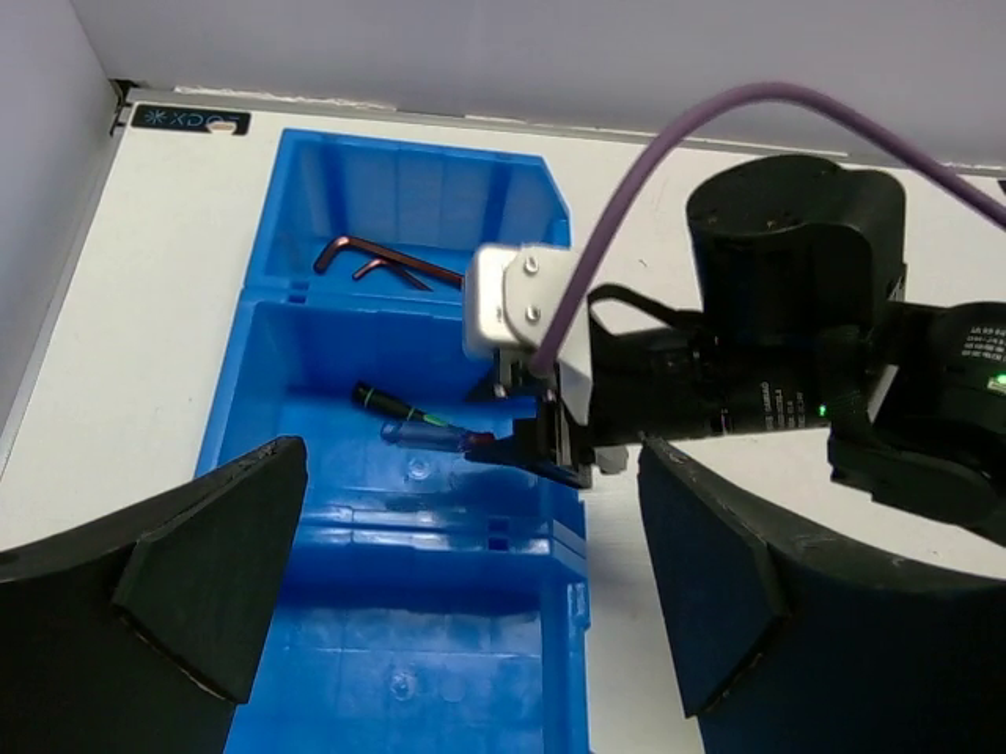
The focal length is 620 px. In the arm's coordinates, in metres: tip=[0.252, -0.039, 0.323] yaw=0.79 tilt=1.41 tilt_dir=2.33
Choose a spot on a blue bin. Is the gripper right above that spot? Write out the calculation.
Blue bin: at (431, 621)
Where the gripper would land: (411, 633)
Error right in the picture: about 0.013 m
Error up in the picture: about 0.008 m
Picture right, in the arm's axes = (cos(yaw), sin(yaw)) = (cos(0.79), sin(0.79)) = (0.704, 0.710)
Picture up, in the arm's axes = (-sin(yaw), cos(yaw)) = (-0.710, 0.704)
Move = error right * picture right + error up * picture up = 0.013 * (0.704, 0.710) + 0.008 * (-0.710, 0.704) = (0.003, 0.015) m
Target = tip + move = (0.252, -0.039) + (0.003, 0.015) = (0.255, -0.024) m
Distance to move = sqrt(0.003^2 + 0.015^2) = 0.015 m
Lined up (within 0.02 m)? 0.015 < 0.02, so yes
